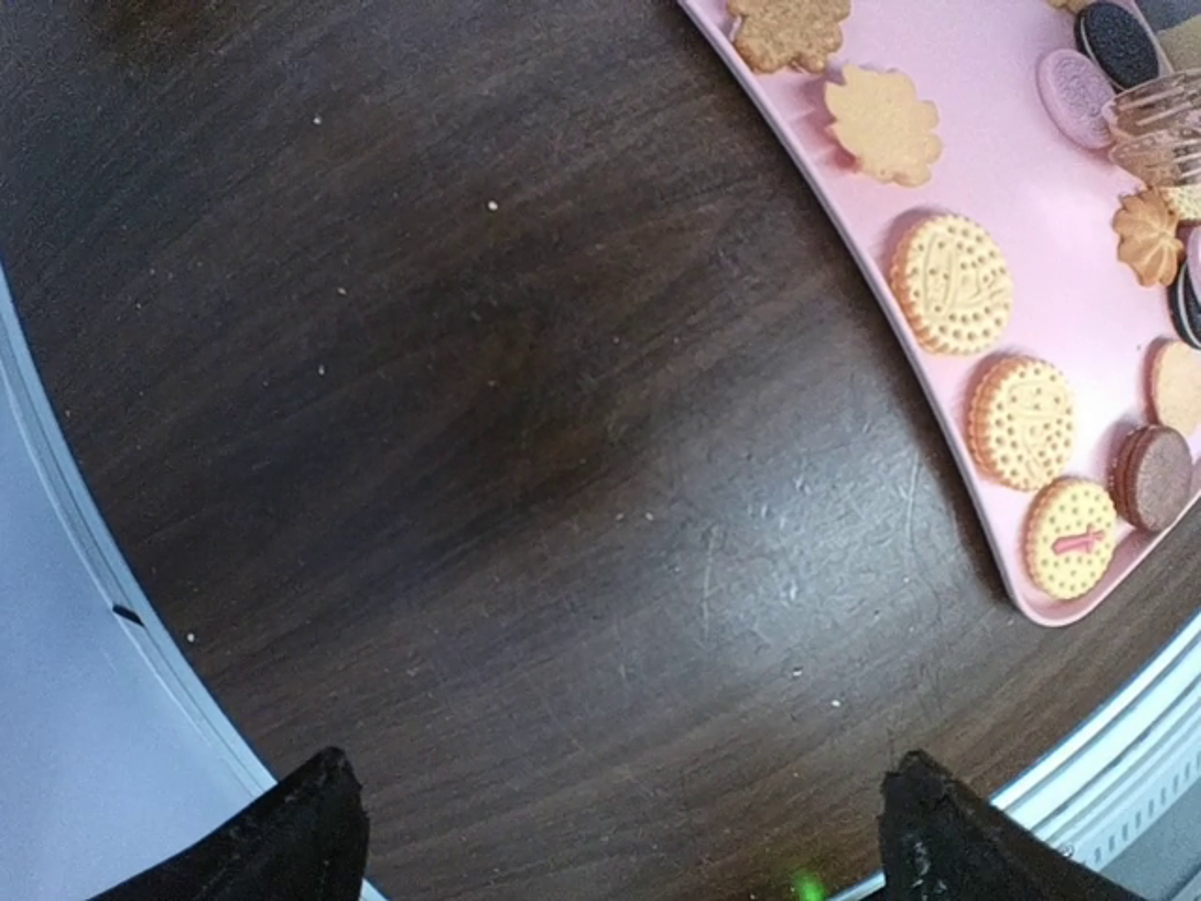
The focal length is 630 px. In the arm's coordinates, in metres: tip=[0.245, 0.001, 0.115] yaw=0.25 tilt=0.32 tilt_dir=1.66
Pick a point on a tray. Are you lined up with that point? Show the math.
Tray: at (993, 167)
Going straight down, the gripper lands at: (606, 597)
Error right in the picture ≈ 0.142 m
Error up in the picture ≈ 0.154 m
Picture right, in the arm's axes = (cos(yaw), sin(yaw)) = (cos(0.25), sin(0.25)) = (0.969, 0.247)
Picture up, in the arm's axes = (-sin(yaw), cos(yaw)) = (-0.247, 0.969)
Move = error right × picture right + error up × picture up = 0.142 × (0.969, 0.247) + 0.154 × (-0.247, 0.969) = (0.100, 0.184) m
Goal = tip + move = (0.245, 0.001) + (0.100, 0.184) = (0.345, 0.185) m
Length of the move = √(0.100² + 0.184²) = 0.209 m
Lined up (within 0.02 m)? 0.209 ≥ 0.02, so no
